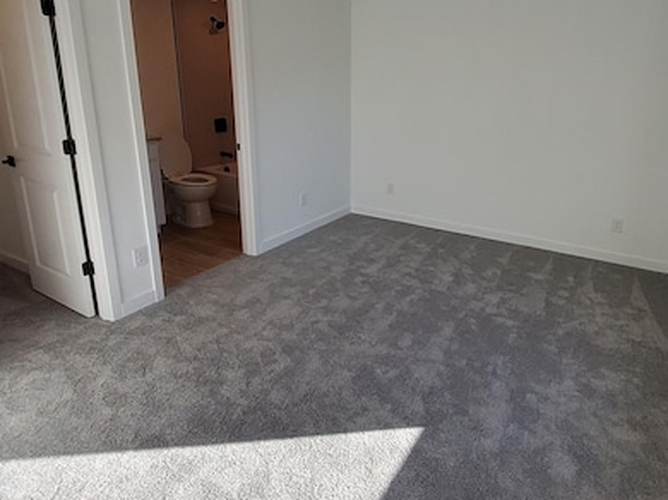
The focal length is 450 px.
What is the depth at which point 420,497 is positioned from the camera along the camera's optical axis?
5.83ft

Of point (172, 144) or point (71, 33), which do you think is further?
point (172, 144)

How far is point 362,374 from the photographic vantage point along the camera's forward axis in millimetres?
2488

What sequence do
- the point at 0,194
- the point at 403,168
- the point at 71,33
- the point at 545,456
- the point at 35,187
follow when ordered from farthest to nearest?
the point at 403,168 > the point at 0,194 > the point at 35,187 > the point at 71,33 > the point at 545,456

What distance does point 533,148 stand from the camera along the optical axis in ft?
12.1

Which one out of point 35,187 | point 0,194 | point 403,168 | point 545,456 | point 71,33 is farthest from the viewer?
point 403,168

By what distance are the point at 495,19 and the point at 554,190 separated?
1.60 metres

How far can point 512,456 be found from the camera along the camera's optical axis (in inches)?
74.8

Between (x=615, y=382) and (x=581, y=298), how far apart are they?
95cm

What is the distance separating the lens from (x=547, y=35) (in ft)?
10.9

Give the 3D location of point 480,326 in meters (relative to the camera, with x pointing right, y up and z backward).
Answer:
(0.96, -0.48, -2.83)

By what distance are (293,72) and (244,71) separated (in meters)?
0.56

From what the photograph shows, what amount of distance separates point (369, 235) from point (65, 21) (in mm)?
2807

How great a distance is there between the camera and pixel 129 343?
2879mm

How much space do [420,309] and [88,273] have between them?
208 cm

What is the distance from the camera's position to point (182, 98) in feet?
17.0

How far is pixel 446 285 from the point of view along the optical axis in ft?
11.1

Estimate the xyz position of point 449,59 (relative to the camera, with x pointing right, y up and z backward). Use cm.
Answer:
(109, 179, -388)

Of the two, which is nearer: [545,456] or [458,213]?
[545,456]

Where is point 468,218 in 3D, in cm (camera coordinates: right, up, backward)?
(137, 33, -432)

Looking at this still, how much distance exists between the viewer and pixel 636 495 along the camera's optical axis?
5.43 feet

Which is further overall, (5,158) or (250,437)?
(5,158)

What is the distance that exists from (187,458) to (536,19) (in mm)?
3781
